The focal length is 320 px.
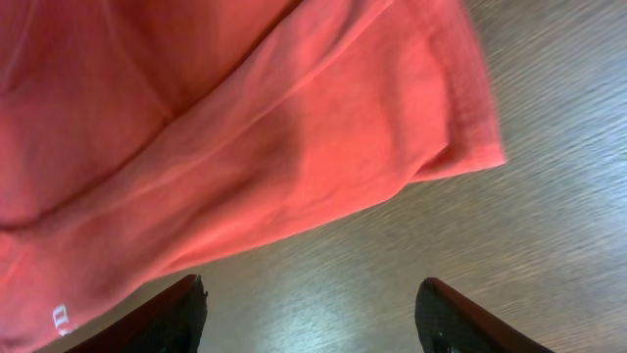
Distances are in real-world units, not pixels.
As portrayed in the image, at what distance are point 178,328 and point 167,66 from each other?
7.39 inches

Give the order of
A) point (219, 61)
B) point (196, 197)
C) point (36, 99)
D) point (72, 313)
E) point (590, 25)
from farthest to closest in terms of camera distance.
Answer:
1. point (72, 313)
2. point (36, 99)
3. point (196, 197)
4. point (219, 61)
5. point (590, 25)

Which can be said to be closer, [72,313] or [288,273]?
[288,273]

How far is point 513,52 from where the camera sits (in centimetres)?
15.1

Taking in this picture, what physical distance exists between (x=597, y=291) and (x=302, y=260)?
176 mm

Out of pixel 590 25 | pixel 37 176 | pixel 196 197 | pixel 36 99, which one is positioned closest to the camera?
pixel 590 25

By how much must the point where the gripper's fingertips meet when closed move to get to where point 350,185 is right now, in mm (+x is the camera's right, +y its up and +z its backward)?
(24, 29, -97)

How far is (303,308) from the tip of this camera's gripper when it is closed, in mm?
169

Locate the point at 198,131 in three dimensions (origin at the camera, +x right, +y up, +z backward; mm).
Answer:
(-78, 30, -220)

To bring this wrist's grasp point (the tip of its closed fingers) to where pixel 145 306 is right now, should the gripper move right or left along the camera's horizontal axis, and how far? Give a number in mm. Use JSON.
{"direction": "left", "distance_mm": 37}

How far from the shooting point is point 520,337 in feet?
0.196

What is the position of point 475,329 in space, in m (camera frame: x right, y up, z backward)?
(0.033, -0.031, -0.063)

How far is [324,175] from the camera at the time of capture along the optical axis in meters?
0.197

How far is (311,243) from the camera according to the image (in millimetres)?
225

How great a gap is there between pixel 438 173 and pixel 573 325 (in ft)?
0.405

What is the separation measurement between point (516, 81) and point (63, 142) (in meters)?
0.337

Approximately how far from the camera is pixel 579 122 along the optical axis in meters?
0.152

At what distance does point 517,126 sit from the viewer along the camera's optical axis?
0.161 m

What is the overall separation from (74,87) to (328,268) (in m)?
0.240

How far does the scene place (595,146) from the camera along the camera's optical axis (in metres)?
0.154

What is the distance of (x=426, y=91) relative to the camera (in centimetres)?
16.5

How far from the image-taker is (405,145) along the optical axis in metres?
0.177

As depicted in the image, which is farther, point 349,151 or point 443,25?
point 349,151

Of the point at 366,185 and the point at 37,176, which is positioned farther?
the point at 37,176

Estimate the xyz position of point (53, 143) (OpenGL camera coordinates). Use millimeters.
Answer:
(-227, 28, -277)

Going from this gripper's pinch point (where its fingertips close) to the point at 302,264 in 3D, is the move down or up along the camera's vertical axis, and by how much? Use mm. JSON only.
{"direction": "down", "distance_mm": 31}

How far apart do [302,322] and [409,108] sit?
0.184 meters
